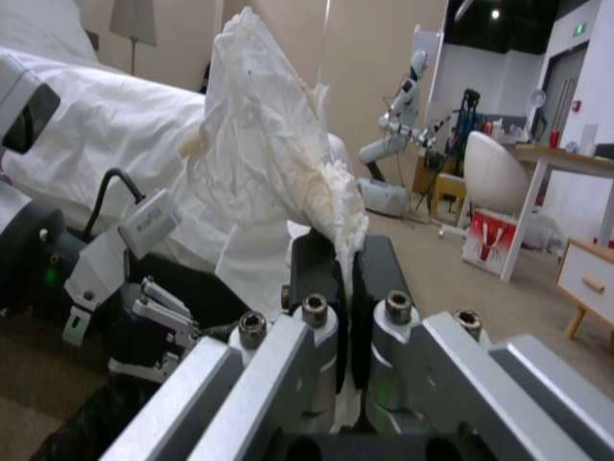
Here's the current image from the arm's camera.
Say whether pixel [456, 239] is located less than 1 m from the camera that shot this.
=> no
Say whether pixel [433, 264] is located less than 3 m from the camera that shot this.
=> yes
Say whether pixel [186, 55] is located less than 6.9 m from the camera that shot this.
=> yes
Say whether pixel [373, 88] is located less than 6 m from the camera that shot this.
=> yes
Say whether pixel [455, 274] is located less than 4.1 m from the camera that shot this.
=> yes
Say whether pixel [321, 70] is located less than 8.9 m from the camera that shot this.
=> yes
